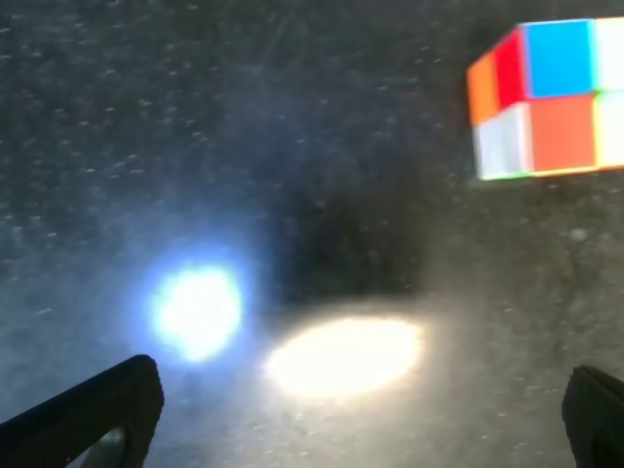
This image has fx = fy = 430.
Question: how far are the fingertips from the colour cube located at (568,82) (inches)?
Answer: 4.5

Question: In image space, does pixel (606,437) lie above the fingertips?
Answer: no

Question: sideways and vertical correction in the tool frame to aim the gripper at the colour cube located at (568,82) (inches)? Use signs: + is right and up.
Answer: [2.6, 2.1]

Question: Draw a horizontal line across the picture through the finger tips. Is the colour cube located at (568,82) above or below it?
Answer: above

